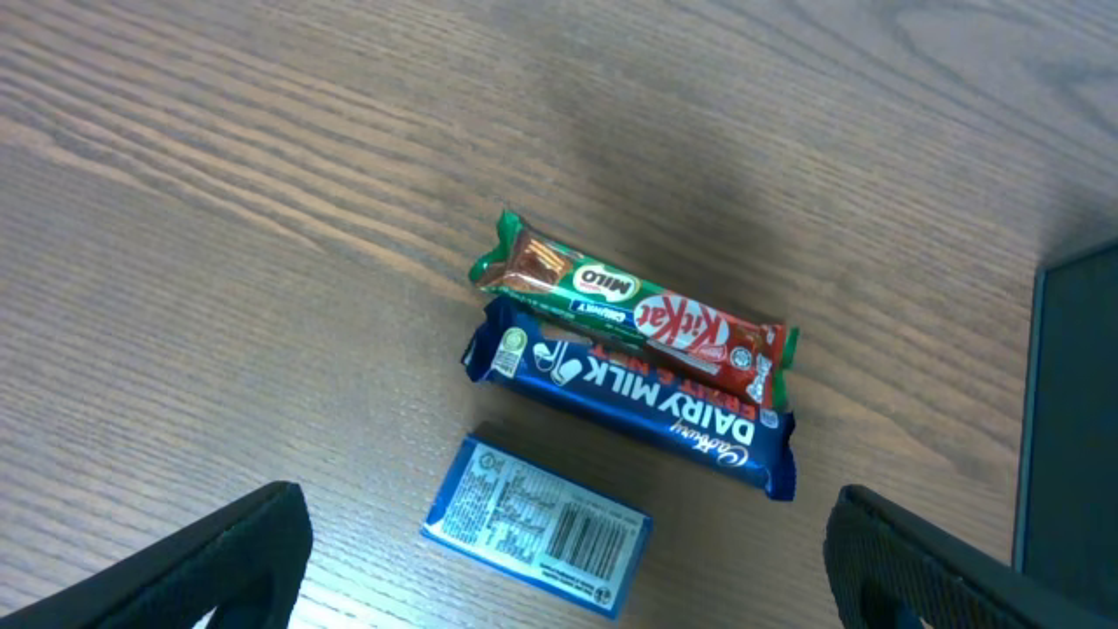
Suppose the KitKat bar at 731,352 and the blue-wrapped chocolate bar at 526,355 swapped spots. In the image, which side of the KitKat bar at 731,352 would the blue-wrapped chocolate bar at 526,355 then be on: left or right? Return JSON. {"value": "right"}
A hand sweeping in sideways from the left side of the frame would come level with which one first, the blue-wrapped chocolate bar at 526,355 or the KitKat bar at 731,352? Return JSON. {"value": "the blue-wrapped chocolate bar"}
